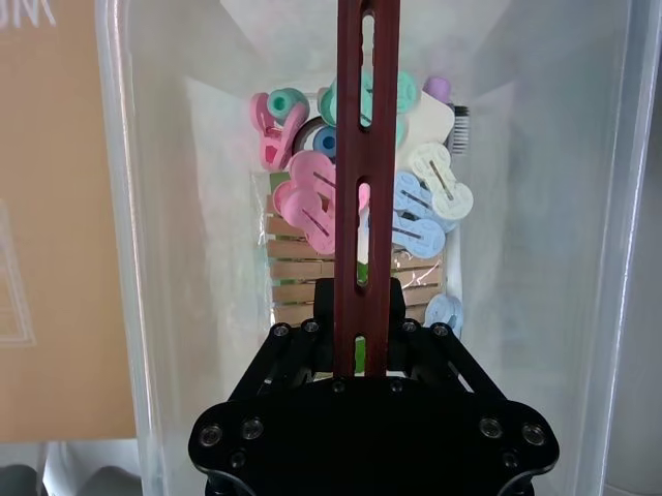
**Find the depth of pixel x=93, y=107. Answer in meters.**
That's 0.41 m.

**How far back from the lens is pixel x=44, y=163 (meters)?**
0.43 m.

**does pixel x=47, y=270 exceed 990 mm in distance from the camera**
No

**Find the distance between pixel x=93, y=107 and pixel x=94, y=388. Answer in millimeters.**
Somewhere around 322 mm.

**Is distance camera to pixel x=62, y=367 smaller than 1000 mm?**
Yes

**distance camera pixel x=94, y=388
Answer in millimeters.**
Roughly 483 mm.

